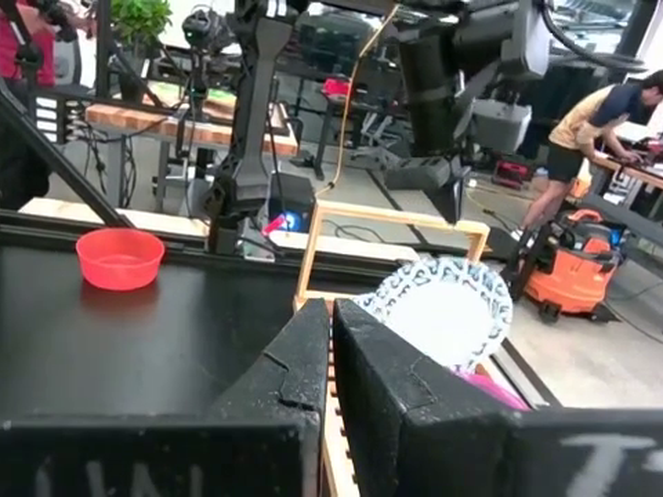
Along the camera's viewing axis, pixel (608,249) is 2.4 m out.
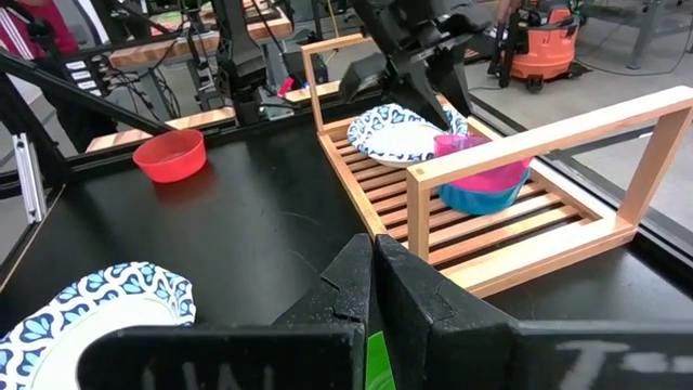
Along the camera's viewing axis, pixel (77,209) is 0.6 m out.
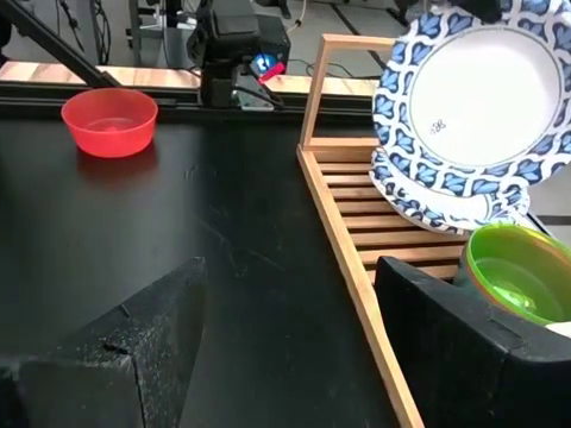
Along the camera's viewing axis, pixel (440,251) is 0.4 m out.
